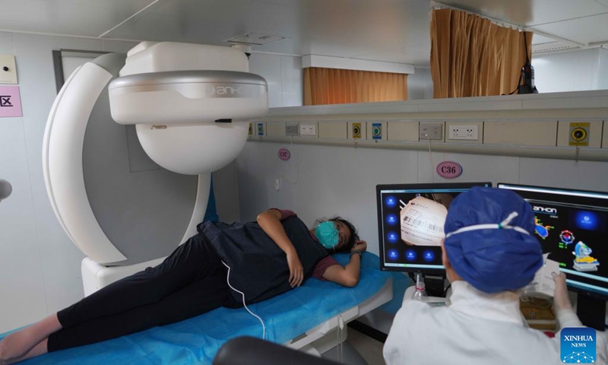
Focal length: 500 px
- dist the computer monitor @ (411,230) to the patient's black leggings @ (149,297): 1.04 m
- dist the blue surgical cap @ (492,242) to the surface at (231,242): 1.24 m
- dist the surface at (315,191) to the surface at (149,228): 0.97 m
